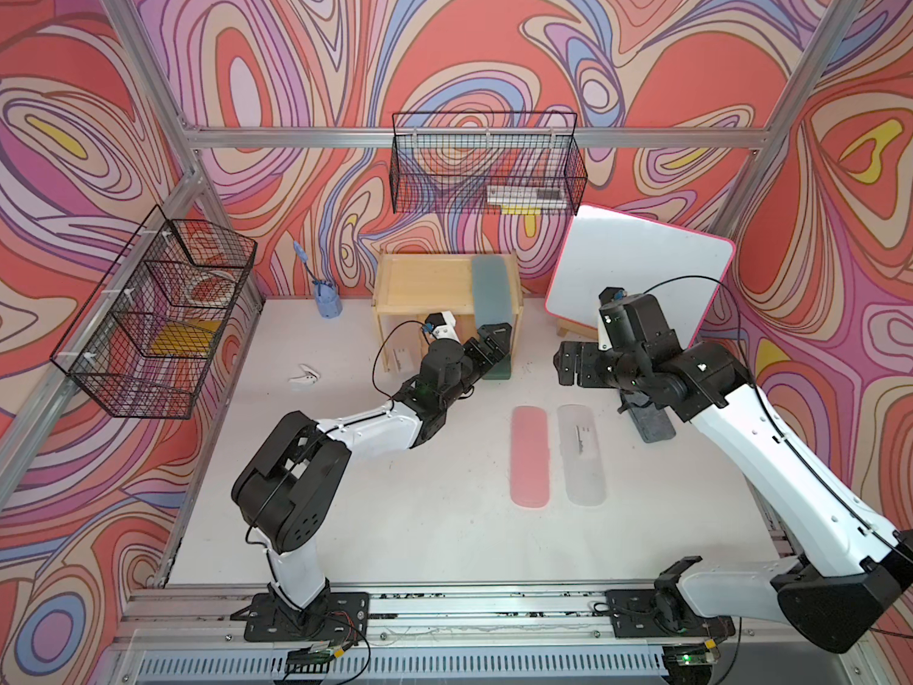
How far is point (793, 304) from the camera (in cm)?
86.8
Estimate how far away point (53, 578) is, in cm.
62.5
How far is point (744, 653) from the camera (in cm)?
71.2
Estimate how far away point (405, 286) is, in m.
0.95
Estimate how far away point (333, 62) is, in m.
0.83
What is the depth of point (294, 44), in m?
0.81
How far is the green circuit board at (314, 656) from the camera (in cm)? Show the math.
Opposite edges: (287, 656), (342, 656)
Real span ~ 9.2 cm
Span in pixels = 342 - 287 = 55 px
Focal length ~ 450 px
Distance = focal length * real span / span in pixels = 450 * 9.2 / 55 = 75.3 cm
